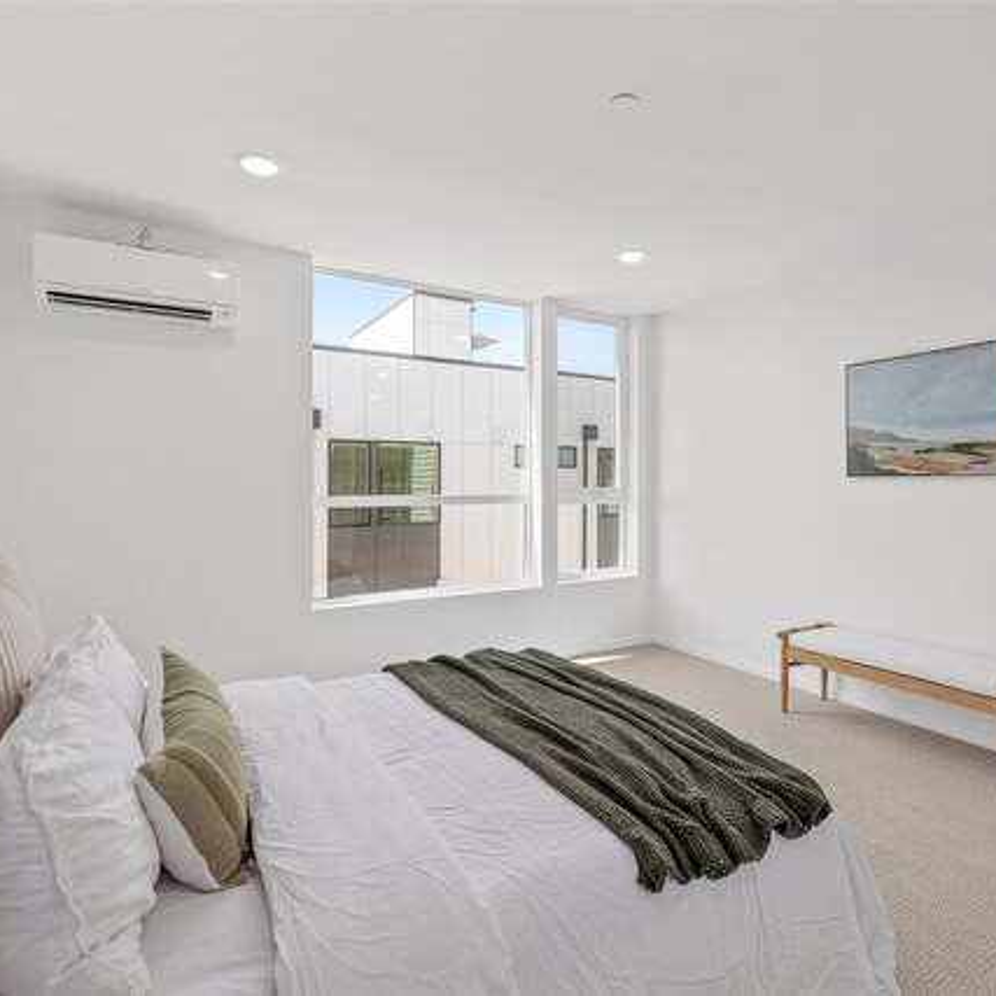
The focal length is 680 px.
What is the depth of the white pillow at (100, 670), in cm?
161.5
